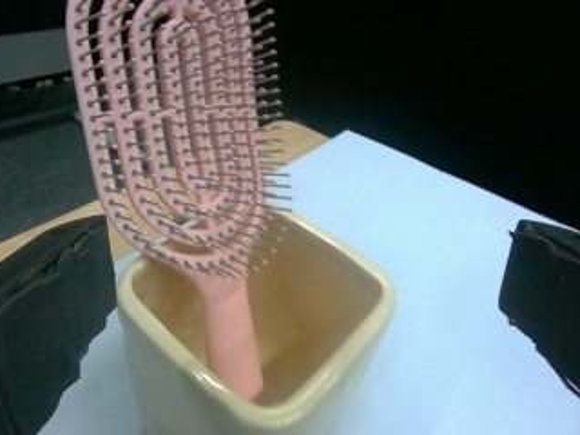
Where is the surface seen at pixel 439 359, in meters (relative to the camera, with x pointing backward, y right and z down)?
(-0.262, 0.098, 0.093)

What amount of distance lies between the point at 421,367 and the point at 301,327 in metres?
0.10

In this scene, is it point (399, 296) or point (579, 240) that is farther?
point (399, 296)

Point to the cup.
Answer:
[267,363]

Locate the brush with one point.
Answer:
(185, 153)

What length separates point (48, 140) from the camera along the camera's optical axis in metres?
1.52

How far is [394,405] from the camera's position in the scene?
0.765 feet

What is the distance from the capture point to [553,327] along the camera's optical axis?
77 millimetres

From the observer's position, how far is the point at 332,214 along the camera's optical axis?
363 millimetres

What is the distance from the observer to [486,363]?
0.868 feet

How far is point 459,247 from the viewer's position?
13.87 inches

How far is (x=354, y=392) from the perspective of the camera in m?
0.23

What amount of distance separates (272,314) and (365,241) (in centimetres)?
14.6

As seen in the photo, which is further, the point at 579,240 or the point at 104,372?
the point at 104,372

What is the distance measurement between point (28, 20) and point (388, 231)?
154.3 centimetres

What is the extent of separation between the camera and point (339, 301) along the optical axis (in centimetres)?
17.8

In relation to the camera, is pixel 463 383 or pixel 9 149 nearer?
pixel 463 383

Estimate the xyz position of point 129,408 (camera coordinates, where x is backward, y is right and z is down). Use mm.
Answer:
(-207, -87, 103)

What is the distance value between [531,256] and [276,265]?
0.425 ft
